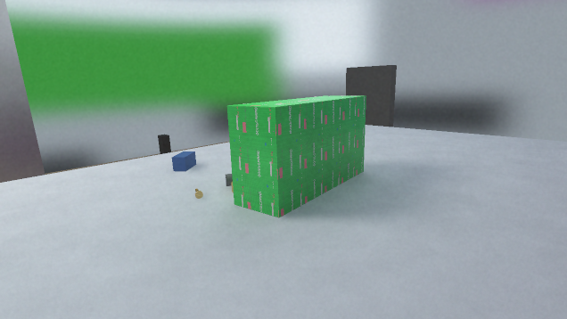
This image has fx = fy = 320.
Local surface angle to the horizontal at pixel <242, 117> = 90°
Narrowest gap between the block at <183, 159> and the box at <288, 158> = 22 centimeters
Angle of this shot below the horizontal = 14°
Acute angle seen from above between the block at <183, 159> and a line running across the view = 84°
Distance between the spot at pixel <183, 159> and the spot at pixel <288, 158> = 31 centimeters
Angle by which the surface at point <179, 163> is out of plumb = 0°
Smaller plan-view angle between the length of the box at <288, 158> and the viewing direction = 38°
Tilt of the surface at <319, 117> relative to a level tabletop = 90°
